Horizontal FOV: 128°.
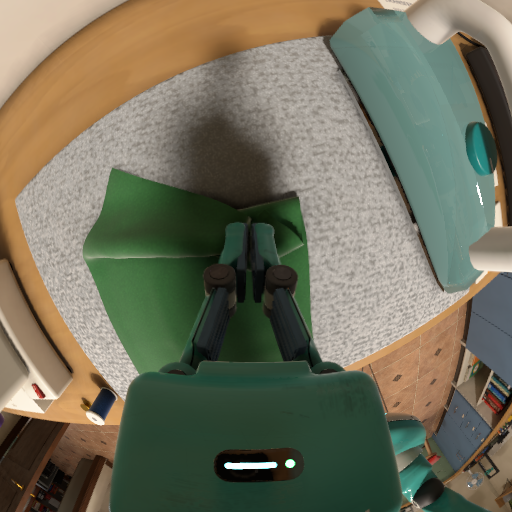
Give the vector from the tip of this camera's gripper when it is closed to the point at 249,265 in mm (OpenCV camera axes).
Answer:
(0, 9, 13)

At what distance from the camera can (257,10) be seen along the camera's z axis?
0.449 ft

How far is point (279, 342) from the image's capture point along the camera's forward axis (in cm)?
9.6

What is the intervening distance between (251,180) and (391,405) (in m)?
2.111

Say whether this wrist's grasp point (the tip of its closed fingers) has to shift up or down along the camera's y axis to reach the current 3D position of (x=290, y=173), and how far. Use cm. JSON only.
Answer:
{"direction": "up", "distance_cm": 6.3}

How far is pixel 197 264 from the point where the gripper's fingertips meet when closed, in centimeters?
6.7

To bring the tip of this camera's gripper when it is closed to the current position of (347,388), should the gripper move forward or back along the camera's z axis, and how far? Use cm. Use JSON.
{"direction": "back", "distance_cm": 8.8}

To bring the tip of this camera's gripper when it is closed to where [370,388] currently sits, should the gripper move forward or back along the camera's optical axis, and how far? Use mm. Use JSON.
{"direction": "back", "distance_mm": 88}

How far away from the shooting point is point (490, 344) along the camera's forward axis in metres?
0.894

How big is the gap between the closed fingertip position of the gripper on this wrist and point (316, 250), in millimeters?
76

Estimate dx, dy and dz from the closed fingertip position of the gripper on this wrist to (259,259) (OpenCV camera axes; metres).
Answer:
(0.006, 0.004, -0.024)

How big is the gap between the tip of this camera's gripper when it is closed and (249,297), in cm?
7.0

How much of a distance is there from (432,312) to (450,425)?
2.886 metres

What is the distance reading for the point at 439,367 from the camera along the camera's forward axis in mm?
1327

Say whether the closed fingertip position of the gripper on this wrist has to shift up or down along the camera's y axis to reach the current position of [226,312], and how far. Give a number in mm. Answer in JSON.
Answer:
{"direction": "down", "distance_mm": 27}

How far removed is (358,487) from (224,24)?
1.004 feet

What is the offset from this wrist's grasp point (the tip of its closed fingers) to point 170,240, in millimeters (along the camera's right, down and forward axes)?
(-57, -9, 18)

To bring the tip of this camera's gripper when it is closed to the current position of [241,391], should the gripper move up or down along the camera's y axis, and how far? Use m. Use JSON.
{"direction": "down", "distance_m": 0.035}

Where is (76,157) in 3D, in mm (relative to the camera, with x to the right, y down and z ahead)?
(-169, -93, 155)

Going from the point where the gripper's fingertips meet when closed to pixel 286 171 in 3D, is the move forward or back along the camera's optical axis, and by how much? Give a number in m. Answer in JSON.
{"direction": "forward", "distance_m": 0.035}
